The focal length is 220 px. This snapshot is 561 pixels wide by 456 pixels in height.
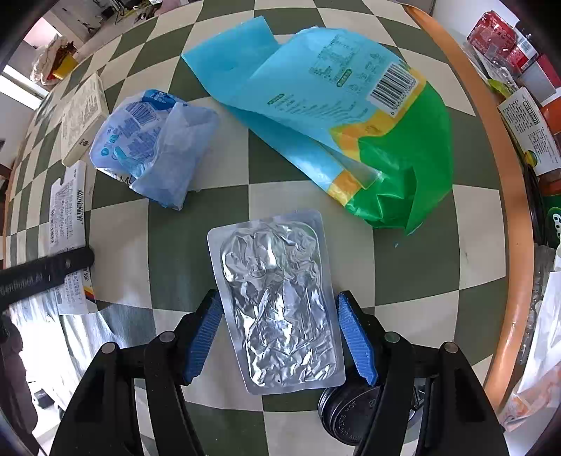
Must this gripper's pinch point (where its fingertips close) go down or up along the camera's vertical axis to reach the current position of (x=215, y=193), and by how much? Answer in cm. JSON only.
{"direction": "up", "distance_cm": 7.0}

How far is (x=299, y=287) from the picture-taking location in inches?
4.94

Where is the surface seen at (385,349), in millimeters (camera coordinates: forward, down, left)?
(71, 44, -42)

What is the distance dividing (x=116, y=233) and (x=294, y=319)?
6.81 inches

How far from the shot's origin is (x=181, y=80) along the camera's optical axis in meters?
0.17

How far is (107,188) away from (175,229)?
104 mm

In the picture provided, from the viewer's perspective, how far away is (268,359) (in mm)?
125

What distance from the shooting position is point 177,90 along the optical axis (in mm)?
168

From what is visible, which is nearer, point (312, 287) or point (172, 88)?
point (312, 287)

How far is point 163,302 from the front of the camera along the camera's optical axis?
5.99 inches

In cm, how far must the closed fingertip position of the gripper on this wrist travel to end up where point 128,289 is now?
13.7

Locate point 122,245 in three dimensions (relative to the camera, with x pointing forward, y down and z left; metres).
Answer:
(0.159, 0.006, 0.142)

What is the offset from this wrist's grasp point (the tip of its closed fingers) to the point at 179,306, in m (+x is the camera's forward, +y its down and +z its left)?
(0.021, 0.017, 0.079)

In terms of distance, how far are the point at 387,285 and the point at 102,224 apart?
0.26m

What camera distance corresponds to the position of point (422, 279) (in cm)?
13.8

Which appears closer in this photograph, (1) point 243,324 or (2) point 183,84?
(1) point 243,324

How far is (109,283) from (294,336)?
174 mm

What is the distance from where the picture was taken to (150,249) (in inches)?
6.17

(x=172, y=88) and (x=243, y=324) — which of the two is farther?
(x=172, y=88)

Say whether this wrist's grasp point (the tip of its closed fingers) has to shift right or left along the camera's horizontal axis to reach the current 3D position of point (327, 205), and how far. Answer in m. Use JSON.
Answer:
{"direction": "right", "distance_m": 0.032}

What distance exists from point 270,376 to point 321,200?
12.6 cm

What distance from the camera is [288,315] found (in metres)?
0.12

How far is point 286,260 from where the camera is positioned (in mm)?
126

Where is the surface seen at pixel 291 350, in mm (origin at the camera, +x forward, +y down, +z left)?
(123, 70, -8)

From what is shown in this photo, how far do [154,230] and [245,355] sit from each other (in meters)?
0.12
